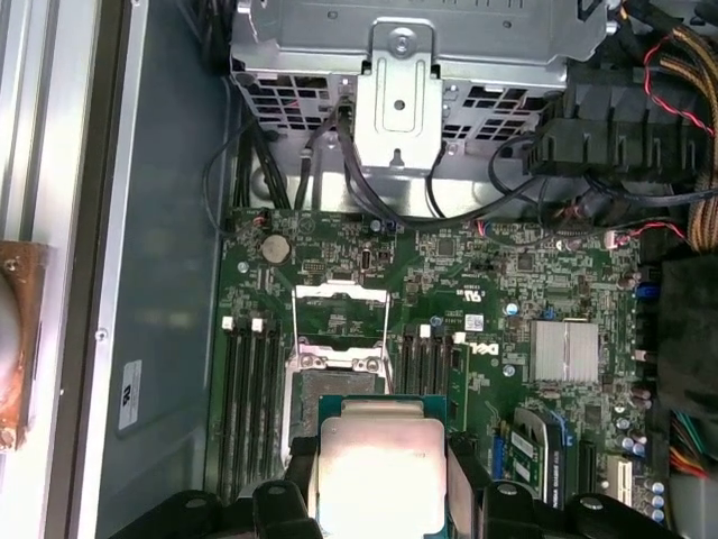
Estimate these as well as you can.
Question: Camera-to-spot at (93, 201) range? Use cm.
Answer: 17.4 centimetres

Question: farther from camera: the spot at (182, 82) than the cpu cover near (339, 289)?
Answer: no

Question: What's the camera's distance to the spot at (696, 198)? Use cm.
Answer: 24.7 centimetres

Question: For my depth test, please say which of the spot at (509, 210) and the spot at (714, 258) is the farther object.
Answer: the spot at (509, 210)

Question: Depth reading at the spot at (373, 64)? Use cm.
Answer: 25.0 centimetres

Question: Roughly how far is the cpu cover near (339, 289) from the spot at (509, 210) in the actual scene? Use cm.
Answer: 14.2 centimetres

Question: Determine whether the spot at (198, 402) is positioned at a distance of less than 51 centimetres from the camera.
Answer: yes

